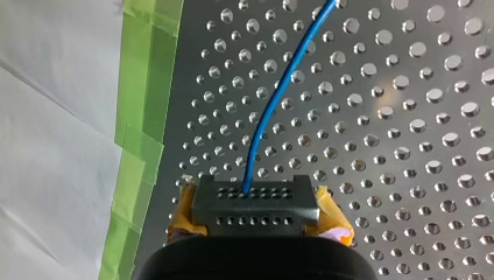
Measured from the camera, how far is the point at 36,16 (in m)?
0.314

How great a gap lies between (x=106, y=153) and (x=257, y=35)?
0.197 metres

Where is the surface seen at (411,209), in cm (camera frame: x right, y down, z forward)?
(10.8, 4.0, 23.5)

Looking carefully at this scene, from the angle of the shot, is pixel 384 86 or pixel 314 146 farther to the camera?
pixel 314 146

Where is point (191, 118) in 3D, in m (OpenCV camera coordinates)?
(-0.046, -0.025, 0.282)

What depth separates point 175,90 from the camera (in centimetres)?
27.8

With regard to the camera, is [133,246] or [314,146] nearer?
[314,146]

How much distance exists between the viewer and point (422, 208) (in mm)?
232

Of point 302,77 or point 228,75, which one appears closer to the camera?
point 302,77

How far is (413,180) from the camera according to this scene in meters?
0.227

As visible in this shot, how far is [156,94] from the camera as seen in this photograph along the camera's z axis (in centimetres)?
28.8

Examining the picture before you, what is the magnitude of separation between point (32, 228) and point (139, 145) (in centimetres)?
27.6

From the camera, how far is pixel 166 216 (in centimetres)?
33.8

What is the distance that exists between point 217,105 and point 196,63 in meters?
0.034

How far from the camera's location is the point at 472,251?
228 mm

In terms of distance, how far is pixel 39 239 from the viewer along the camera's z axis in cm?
47.8

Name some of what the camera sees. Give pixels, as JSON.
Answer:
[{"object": "blue cable", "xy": [274, 98]}]

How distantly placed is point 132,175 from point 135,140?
3.9 centimetres
